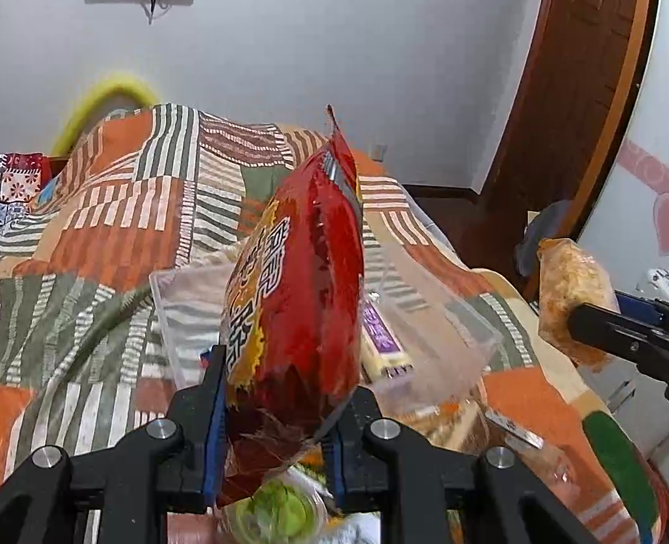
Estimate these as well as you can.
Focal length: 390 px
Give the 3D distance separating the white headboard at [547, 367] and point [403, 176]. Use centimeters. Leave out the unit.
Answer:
No white headboard visible.
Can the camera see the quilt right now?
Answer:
Yes.
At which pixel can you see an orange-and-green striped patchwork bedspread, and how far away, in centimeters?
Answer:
[100, 255], 40.9 cm
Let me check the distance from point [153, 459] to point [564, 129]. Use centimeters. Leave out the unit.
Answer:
228.0
